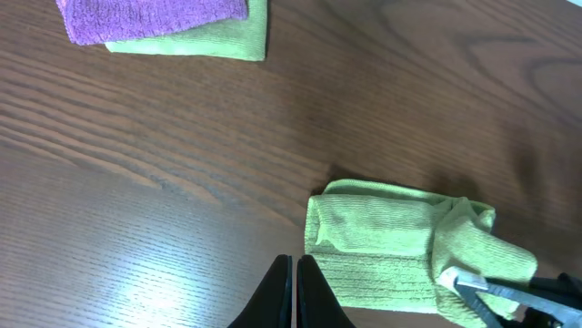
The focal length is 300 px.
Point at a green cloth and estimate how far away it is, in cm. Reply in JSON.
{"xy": [391, 232], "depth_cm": 27.8}
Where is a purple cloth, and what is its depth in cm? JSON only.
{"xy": [102, 21], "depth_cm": 23.4}
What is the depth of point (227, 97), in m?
0.289
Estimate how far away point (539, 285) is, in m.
0.225
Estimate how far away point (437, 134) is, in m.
0.324
